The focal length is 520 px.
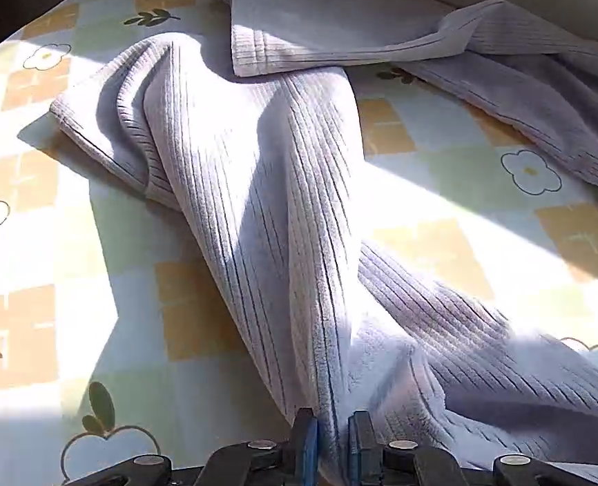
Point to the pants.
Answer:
(272, 190)

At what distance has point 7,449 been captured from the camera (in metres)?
0.216

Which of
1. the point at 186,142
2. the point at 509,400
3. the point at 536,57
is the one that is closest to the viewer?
the point at 509,400

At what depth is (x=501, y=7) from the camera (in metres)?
0.359

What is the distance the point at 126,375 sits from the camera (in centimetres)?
24.0

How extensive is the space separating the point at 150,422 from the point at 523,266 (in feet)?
0.745

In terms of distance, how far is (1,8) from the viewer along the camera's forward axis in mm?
768

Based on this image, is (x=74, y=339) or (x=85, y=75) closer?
(x=74, y=339)

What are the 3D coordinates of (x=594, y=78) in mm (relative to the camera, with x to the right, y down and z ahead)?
(250, -150, 379)

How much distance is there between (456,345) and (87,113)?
277 millimetres

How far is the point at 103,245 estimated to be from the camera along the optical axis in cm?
28.4

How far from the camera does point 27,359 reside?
0.802 feet

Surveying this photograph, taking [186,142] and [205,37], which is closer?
[186,142]

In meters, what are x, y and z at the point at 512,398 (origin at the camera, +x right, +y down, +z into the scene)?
(0.090, 0.065, 0.199)

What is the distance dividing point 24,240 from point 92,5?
29.9cm

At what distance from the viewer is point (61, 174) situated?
1.043ft

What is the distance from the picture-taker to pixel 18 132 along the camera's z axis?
1.139 ft

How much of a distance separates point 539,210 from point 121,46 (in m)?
0.357
